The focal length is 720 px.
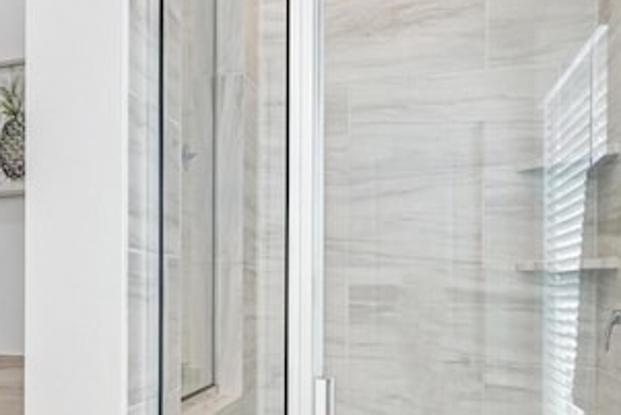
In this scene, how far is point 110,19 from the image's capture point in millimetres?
1258

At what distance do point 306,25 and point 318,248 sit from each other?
15.8 inches

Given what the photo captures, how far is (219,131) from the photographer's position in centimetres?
148

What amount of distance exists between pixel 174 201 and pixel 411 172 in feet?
1.48

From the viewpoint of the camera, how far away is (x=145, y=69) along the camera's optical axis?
136cm

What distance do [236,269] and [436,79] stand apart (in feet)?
1.66

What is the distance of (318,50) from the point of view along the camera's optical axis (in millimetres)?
1363

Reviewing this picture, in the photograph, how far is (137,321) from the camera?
1.27 meters

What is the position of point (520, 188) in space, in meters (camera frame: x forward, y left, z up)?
(1.34, -0.35, 0.03)

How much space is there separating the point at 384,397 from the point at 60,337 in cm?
61

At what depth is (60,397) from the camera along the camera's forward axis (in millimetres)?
1208

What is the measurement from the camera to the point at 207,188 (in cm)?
145

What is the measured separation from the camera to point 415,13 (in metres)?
1.39

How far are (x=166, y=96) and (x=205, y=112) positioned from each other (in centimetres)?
11

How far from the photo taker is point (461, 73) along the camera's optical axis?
1389 mm

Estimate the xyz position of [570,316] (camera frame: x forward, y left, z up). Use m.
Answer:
(1.33, -0.43, -0.19)

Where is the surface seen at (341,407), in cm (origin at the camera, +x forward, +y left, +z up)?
(131, -5, -37)

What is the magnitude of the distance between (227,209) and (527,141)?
0.55 meters
